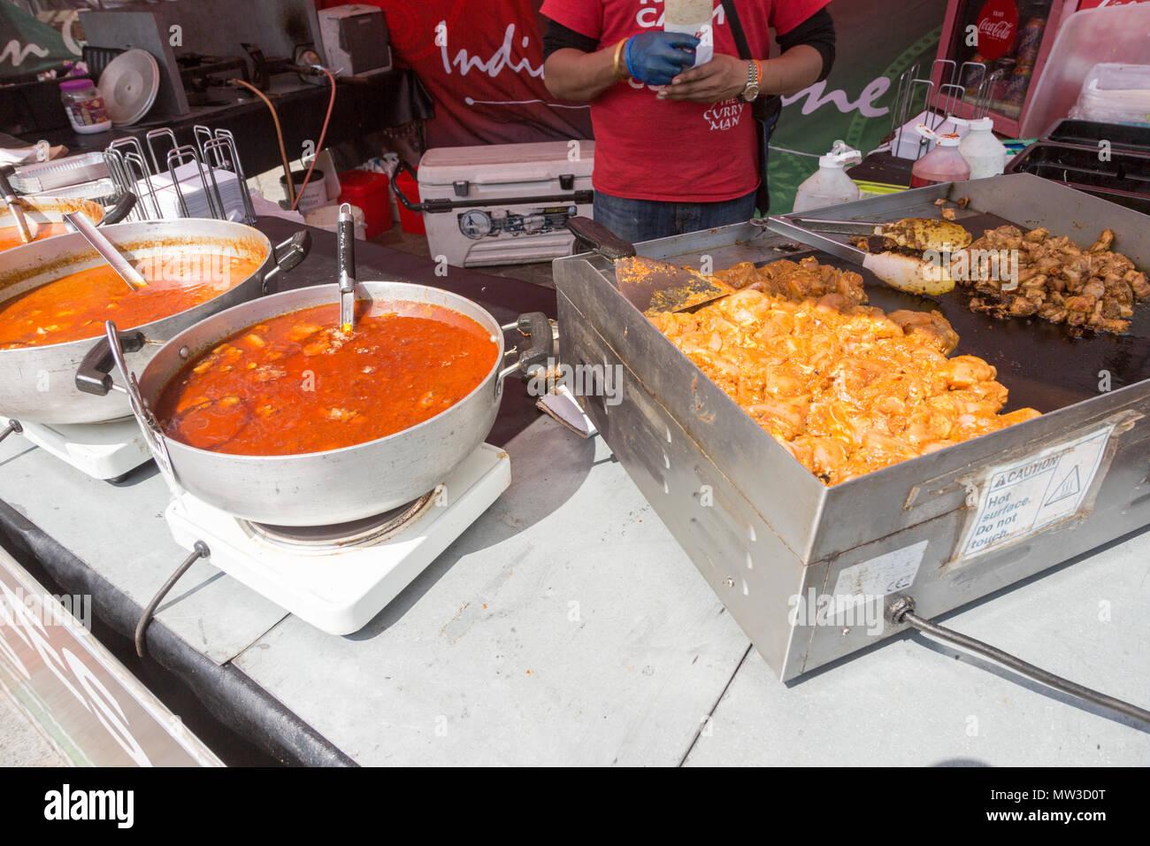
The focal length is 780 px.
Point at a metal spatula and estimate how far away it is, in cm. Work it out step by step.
Position in the image: (647, 273)
Edges: (567, 226), (709, 302)
Apparent size = sqrt((709 - 567)**2 + (302 - 226)**2) = 161 px
Actual size ~ 20.4 cm
Distance from the camera = focal length * actual size / apparent size = 780 * 20.4 / 161 = 98.8 cm
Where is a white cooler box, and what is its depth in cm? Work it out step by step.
Position in the image: (504, 200)
Edges: (424, 214), (589, 187)
Apparent size = sqrt((589 - 424)**2 + (214 - 187)**2) = 167 px
Actual size ~ 68.6 cm
Distance from the camera = focal length * actual size / apparent size = 780 * 68.6 / 167 = 320.4 cm
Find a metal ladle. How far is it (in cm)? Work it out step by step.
Position in the image: (106, 249)
Edges: (69, 211), (141, 287)
Apparent size = sqrt((141 - 69)**2 + (287 - 211)**2) = 105 px
Actual size ~ 14.4 cm
Distance from the camera = focal length * actual size / apparent size = 780 * 14.4 / 105 = 107.0 cm
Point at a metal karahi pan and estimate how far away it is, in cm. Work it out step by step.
Position in the image: (328, 469)
Edges: (93, 399), (545, 362)
Apparent size = sqrt((545 - 93)**2 + (399 - 362)**2) = 454 px
Actual size ~ 41.1 cm
Distance from the camera = focal length * actual size / apparent size = 780 * 41.1 / 454 = 70.6 cm
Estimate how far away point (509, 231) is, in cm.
327.8
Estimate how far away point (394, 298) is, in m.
0.968
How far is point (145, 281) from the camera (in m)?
1.119
